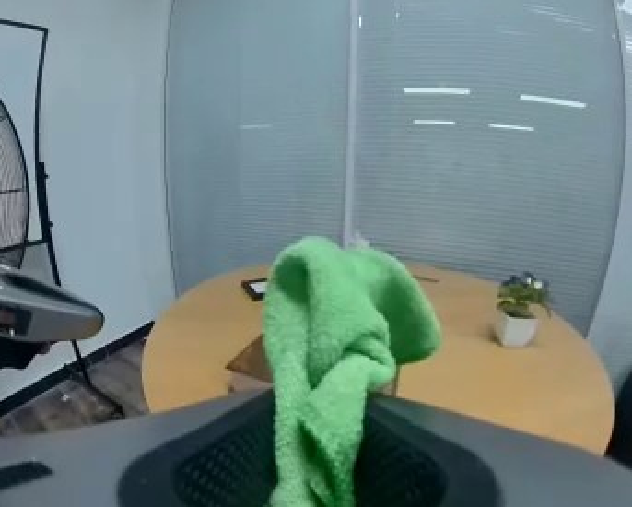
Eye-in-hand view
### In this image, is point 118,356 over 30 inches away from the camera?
yes

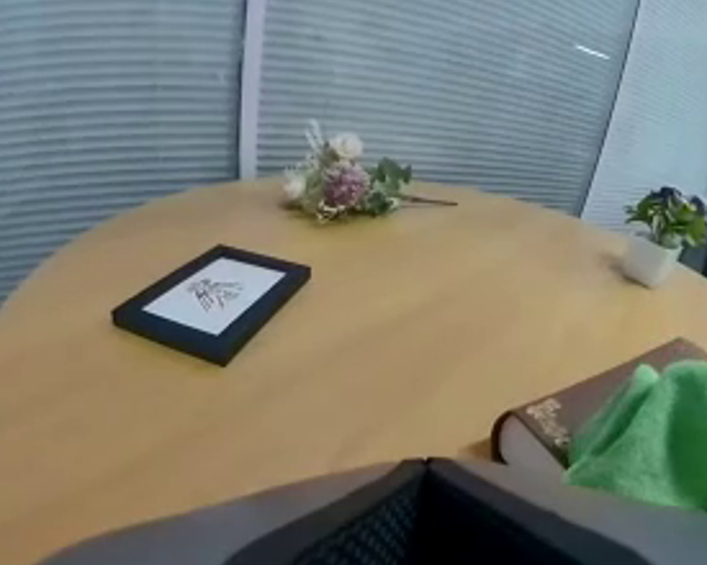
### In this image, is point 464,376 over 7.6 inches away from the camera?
yes

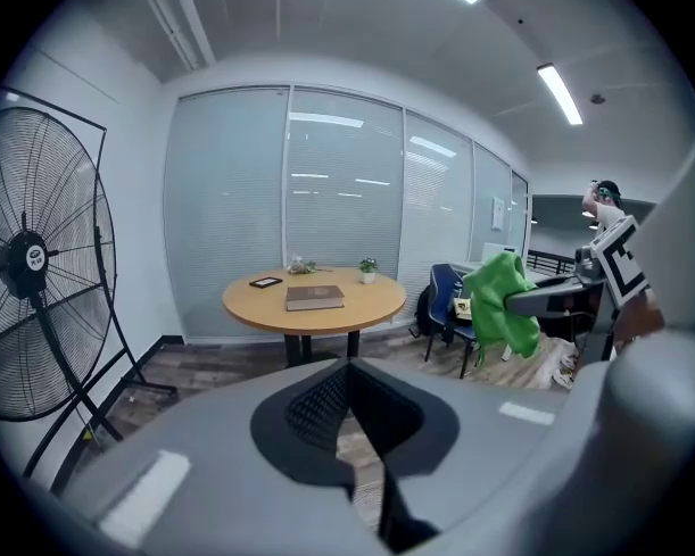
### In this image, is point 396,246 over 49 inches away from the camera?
yes

